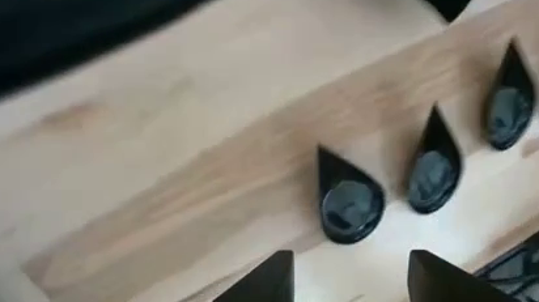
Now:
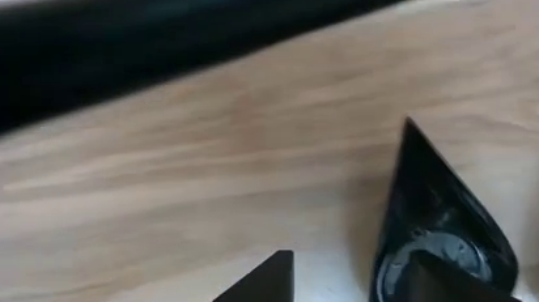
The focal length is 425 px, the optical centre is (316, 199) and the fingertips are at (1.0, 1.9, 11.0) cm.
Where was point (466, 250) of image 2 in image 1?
[358, 184]
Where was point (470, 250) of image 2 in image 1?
[359, 184]
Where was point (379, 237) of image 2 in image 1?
[318, 191]
